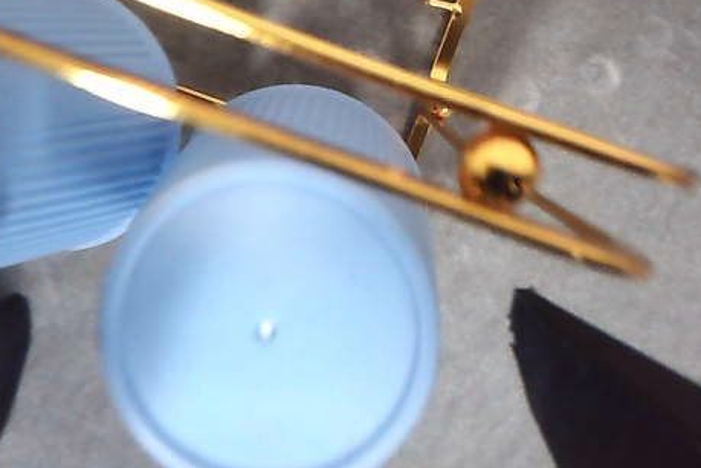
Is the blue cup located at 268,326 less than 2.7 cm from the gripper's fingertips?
Yes
